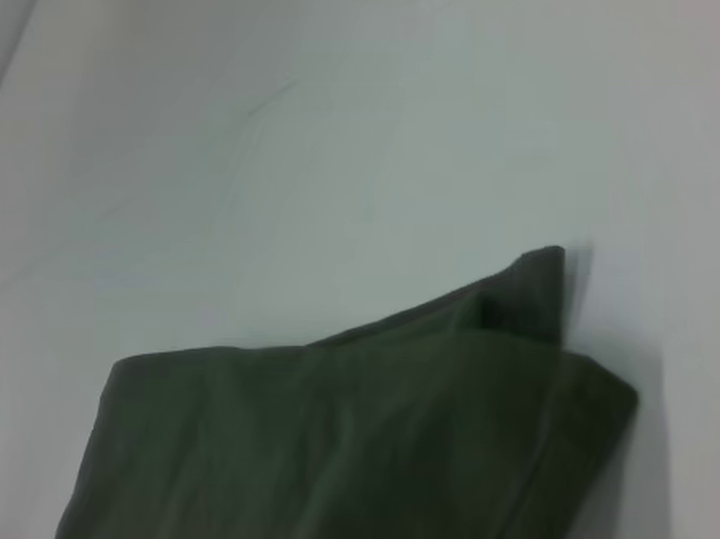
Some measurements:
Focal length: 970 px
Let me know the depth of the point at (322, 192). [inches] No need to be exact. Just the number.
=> 18
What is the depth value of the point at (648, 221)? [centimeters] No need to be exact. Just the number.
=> 30
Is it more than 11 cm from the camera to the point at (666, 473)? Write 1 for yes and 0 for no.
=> 1
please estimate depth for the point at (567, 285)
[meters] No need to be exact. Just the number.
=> 0.31
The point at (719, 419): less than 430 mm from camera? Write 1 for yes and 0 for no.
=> 1
